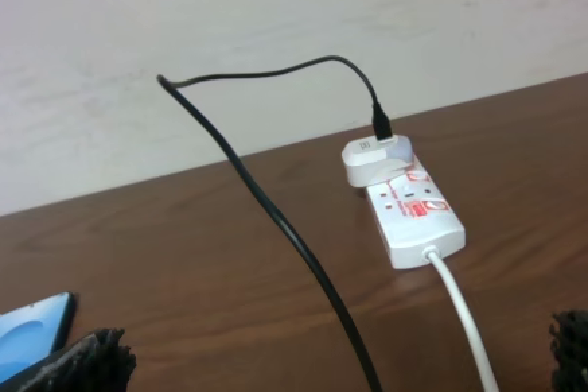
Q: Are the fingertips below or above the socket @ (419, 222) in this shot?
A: Below.
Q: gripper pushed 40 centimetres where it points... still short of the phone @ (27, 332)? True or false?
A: False.
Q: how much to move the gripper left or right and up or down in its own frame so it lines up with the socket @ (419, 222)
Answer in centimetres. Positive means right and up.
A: 7.5, -9.6
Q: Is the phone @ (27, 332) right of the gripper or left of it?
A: left
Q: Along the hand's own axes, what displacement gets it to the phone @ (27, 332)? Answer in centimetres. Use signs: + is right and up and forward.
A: -25.9, -18.6, 21.9
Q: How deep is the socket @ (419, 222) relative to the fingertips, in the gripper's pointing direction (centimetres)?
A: 25.2
